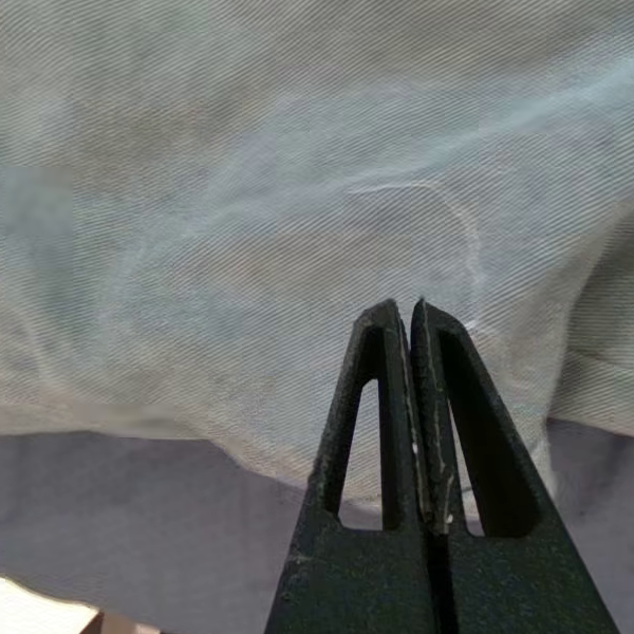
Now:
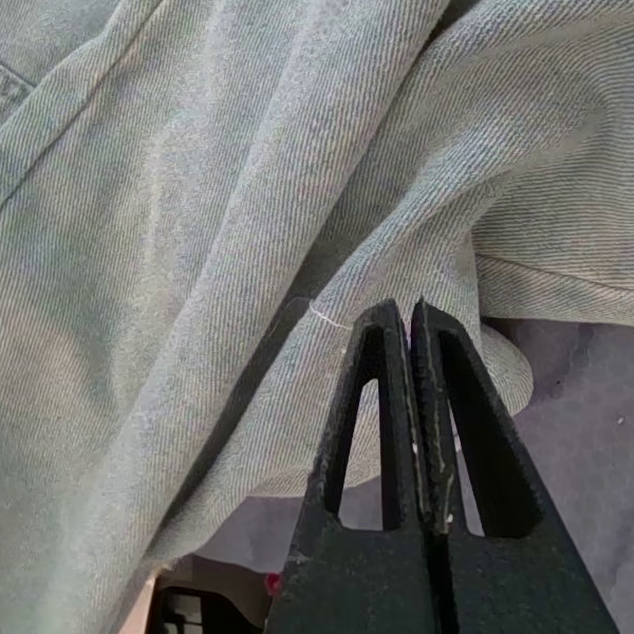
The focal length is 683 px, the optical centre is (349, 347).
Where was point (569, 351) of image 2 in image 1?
[593, 484]
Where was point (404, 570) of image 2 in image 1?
on the gripper
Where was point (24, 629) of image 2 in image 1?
out of view
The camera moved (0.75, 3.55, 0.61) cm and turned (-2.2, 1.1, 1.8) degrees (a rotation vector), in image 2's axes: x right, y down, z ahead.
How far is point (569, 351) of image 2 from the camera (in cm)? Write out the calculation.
Match in image 1: (593, 484)
Lens distortion: small
Without the rotation = (593, 484) rotated by (2.2, -1.1, -1.8) degrees = (580, 449)
Disparity in y = 449 - 351 = 98 px
Pixels from centre = 449 - 347 = 102 px
Depth = (focal length × move down - pixels from centre × move ahead) / disparity = (683 × 3.55 - 102 × 0.61) / 98 = (2424.65 - 62.22) / 98 = 2362.43 / 98 = 24.1 cm
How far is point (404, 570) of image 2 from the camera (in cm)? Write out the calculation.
Match in image 1: it moves with the camera, so can't triangulate
Depth by eye ≈ 8.0 cm
